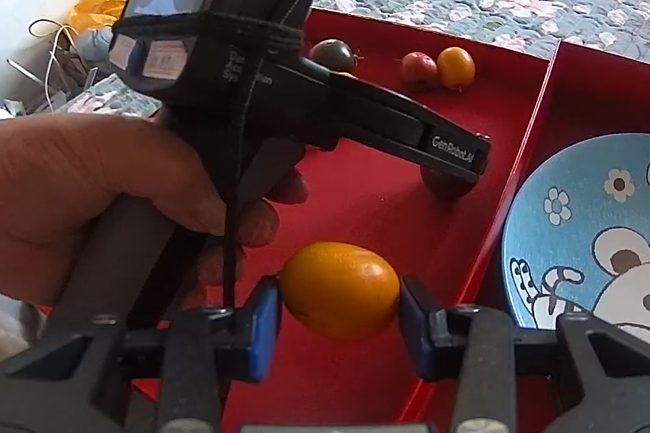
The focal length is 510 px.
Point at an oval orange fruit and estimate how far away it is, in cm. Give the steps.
Location: (341, 291)
Edge pixels: (279, 278), (397, 304)
Apparent size = sqrt((397 - 279)^2 + (304 - 278)^2) = 121 px
Actual size: about 3.2 cm
Distance = focal length * actual size / apparent size = 510 * 3.2 / 121 = 13.5 cm
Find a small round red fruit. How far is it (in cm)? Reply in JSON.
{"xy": [416, 67], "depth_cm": 37.9}
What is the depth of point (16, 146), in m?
0.15
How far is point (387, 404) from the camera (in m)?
0.22
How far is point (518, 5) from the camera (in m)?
0.49
